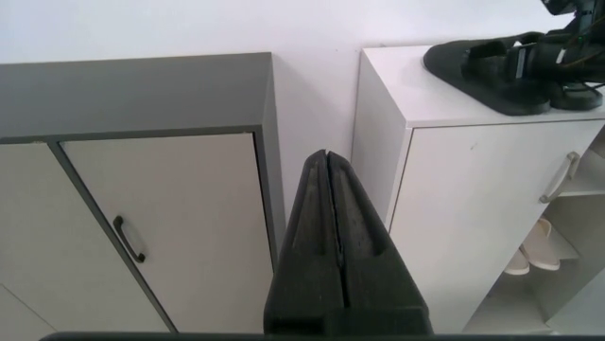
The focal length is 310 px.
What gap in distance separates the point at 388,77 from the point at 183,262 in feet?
1.675

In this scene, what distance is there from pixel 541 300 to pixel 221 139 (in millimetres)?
1020

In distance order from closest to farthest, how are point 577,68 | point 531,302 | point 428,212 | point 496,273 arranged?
point 577,68
point 428,212
point 496,273
point 531,302

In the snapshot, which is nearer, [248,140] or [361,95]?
[248,140]

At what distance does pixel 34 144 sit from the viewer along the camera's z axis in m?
0.427

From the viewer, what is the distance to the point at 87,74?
1.942 ft

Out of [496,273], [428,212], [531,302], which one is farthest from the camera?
[531,302]

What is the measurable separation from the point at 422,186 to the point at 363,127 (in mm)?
225

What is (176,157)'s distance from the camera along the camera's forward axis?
44.5 centimetres

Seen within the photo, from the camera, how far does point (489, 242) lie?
0.614m

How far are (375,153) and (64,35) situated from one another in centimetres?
65.7

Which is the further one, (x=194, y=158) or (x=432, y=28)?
(x=432, y=28)

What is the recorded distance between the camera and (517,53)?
42.2 centimetres

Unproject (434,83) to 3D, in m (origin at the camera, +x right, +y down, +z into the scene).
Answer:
(0.220, -0.150, 0.514)

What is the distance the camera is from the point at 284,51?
66.3cm

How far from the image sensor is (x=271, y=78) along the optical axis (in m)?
0.618

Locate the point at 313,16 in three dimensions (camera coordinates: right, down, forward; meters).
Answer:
(0.026, -0.314, 0.622)

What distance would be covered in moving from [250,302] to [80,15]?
26.93 inches

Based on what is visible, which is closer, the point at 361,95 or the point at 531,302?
the point at 361,95

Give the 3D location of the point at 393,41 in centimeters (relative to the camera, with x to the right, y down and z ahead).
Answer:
(19.7, -28.3, 66.1)

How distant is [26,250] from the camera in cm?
57.7

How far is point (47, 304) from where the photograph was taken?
70.8 cm

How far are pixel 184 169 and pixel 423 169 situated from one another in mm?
357
